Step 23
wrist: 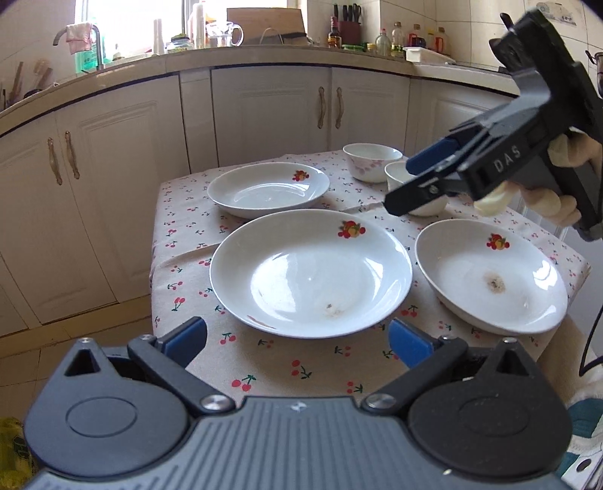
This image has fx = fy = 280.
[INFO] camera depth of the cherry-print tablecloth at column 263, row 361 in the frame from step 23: 0.198 metres
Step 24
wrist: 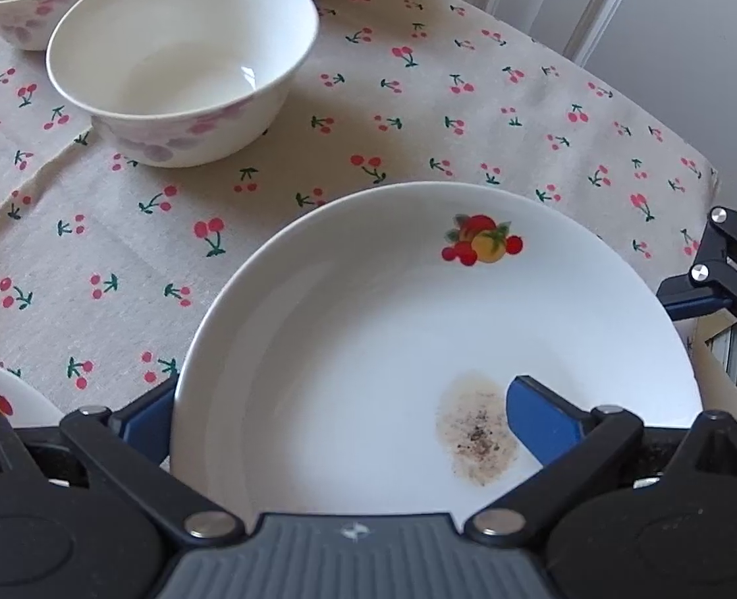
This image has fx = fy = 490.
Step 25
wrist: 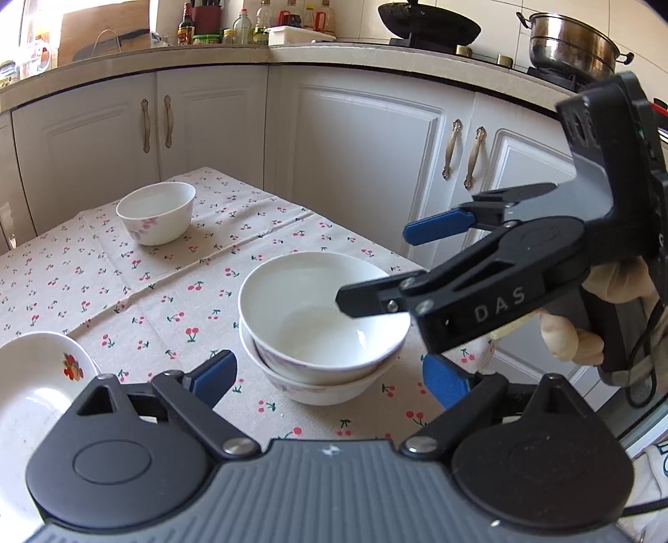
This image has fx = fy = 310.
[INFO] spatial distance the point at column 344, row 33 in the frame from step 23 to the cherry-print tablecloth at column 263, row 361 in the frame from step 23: 1.446 metres
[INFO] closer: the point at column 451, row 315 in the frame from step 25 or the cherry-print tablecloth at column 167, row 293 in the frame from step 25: The point at column 451, row 315 in the frame from step 25
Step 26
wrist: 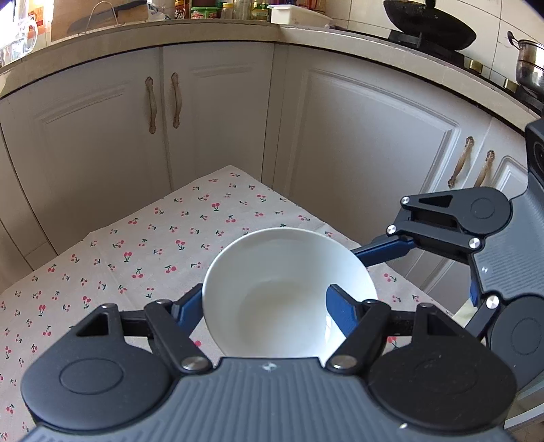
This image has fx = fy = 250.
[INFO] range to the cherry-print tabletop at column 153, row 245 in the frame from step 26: 0.309 metres
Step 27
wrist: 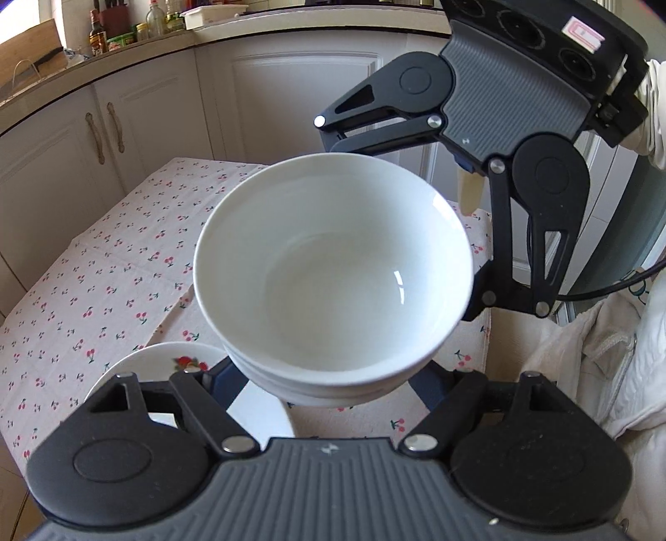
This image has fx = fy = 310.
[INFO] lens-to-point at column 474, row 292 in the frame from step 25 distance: 0.099 metres
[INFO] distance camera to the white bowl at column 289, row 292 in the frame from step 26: 0.180 metres
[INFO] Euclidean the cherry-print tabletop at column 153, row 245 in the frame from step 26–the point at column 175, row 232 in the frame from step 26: 0.036 metres
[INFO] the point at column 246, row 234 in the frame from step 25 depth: 0.386 metres
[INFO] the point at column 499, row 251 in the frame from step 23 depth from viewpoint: 0.280 metres
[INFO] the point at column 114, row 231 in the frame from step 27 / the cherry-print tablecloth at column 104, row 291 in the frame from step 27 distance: 0.135 metres
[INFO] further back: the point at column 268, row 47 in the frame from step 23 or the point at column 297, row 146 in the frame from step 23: The point at column 297, row 146 in the frame from step 23
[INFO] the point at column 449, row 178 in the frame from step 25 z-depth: 0.645 metres
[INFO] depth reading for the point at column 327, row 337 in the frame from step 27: 0.140 metres
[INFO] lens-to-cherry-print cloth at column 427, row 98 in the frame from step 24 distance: 0.237 metres
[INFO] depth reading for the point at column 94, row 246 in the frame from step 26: 0.290 metres
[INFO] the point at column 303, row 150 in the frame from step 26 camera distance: 0.790 metres
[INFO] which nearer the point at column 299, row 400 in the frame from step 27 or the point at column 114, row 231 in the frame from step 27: The point at column 299, row 400 in the frame from step 27
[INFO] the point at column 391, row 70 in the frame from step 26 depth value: 0.467 metres
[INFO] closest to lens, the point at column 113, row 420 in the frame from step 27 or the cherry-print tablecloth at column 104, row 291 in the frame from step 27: The point at column 113, row 420 in the frame from step 27
